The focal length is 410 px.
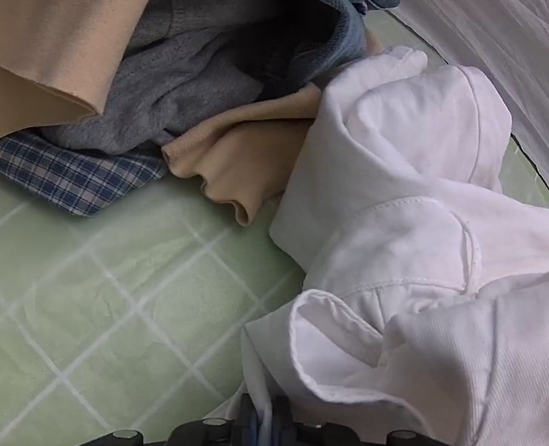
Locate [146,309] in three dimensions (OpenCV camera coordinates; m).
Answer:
(-0.059, 0.038, 0.184)

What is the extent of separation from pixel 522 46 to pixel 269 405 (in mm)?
435

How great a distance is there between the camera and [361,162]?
0.585ft

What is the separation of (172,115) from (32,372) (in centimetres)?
13.3

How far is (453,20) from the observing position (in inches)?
15.07

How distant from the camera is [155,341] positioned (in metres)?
0.180

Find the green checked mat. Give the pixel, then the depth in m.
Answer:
(18, 326), 0.158 m

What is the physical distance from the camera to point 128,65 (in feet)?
0.560

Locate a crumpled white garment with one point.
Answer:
(456, 293)

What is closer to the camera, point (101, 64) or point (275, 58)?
point (101, 64)

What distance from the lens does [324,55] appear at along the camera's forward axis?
188 mm

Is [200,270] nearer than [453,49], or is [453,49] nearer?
[200,270]

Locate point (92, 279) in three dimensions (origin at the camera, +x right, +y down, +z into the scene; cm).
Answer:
(-8.3, 2.3, 18.0)

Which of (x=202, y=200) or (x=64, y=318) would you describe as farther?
(x=202, y=200)

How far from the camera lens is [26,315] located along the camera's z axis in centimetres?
16.1

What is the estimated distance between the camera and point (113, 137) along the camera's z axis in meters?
0.180

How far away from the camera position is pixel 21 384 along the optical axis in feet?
0.487

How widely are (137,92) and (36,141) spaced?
51 mm

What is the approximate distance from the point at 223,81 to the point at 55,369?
157 millimetres
